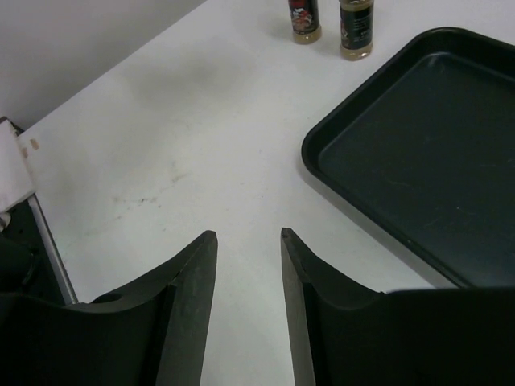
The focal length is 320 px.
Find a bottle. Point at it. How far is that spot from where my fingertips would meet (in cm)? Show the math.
Where the fingertips would meet: at (248, 236), depth ≈ 14.9 cm
Bottle: at (356, 12), depth ≈ 34.4 cm
Ahead = object depth − fingertip depth = 34.4 − 14.9 = 19.5 cm
Right of the fingertips ≈ 11.2 cm
Down from the fingertips ≈ -22.0 cm
Straight-line distance = √(ahead² + right² + down²) = √(19.5² + 11.2² + (-22.0)²) = 31.5 cm
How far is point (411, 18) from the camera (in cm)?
40.4
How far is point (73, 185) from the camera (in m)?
0.421
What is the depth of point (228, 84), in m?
0.435
